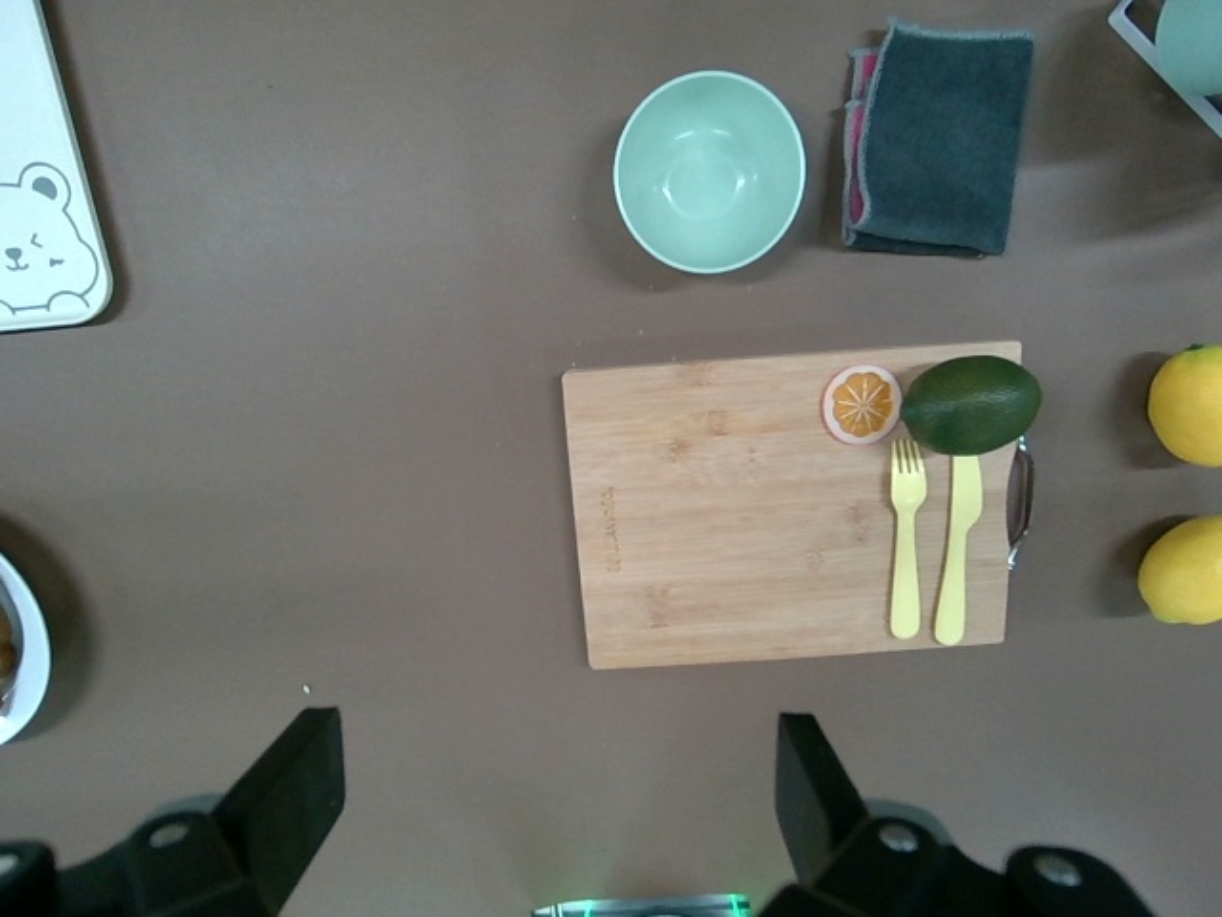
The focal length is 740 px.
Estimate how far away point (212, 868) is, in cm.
9.9
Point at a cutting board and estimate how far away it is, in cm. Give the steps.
Pixel: (736, 530)
Edges: (790, 357), (811, 656)
Apparent size = sqrt((811 - 790)**2 + (656 - 357)**2) = 300 px
Physical size ~ 23.9 cm
Depth = focal length * physical size / apparent size = 740 * 23.9 / 300 = 59.0 cm
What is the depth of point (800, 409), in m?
0.537
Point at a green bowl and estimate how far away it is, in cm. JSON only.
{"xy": [711, 161], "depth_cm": 49.5}
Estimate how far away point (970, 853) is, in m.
0.638
